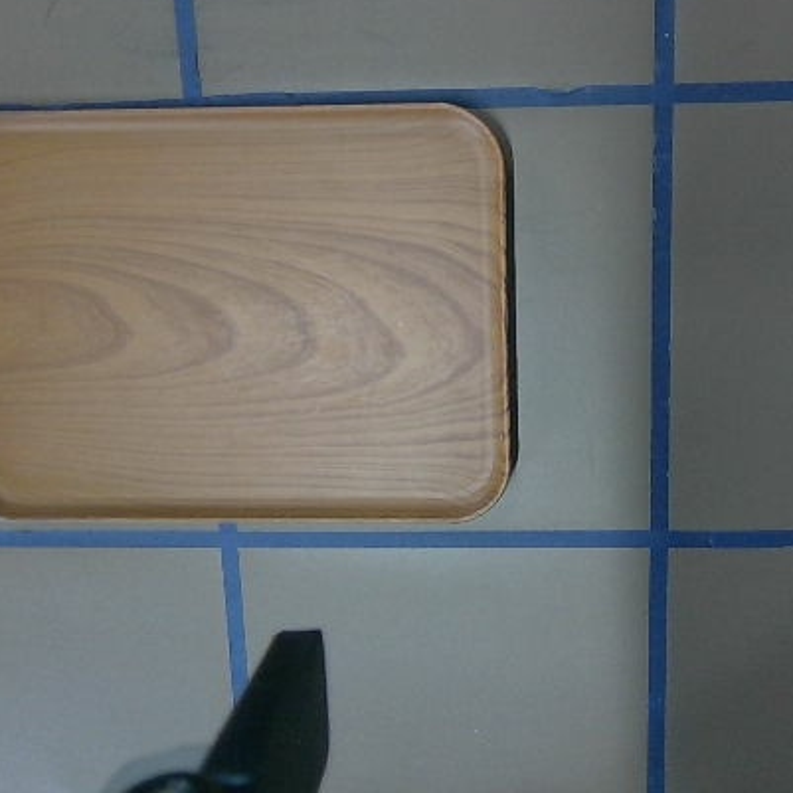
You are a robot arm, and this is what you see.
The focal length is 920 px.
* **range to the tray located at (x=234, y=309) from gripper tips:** 38.3 centimetres
